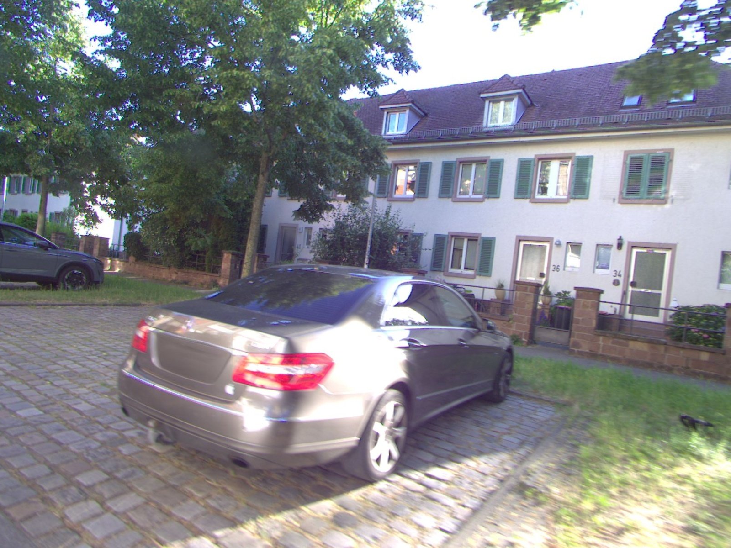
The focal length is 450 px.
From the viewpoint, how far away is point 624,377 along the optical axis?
6.87 m

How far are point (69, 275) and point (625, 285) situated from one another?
1578 cm

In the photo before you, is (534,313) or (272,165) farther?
(272,165)

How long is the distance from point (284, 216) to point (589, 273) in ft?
45.6

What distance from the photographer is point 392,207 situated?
60.4ft

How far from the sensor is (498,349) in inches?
205

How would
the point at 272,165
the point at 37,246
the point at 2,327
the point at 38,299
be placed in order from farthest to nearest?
the point at 272,165, the point at 37,246, the point at 38,299, the point at 2,327

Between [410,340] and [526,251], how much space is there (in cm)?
1310

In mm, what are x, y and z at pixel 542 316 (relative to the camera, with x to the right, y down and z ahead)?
(5536, 1277, 13726)

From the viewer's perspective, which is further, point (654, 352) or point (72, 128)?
point (72, 128)

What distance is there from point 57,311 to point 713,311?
15.1m

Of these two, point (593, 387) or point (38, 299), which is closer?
point (593, 387)

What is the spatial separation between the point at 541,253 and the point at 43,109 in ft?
46.5

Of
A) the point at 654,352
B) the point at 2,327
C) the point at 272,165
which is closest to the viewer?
the point at 2,327

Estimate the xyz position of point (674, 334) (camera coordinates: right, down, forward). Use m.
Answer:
(8.39, 1.57, 11.65)

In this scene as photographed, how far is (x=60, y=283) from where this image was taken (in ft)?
40.5

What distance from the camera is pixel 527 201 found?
1527cm

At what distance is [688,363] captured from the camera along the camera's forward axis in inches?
356

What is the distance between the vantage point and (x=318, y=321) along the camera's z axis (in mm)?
3039

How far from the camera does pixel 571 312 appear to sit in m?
12.9

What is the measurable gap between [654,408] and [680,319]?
785cm

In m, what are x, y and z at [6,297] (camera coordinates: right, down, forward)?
(-7.31, 0.46, 9.72)

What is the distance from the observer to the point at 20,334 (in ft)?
22.3
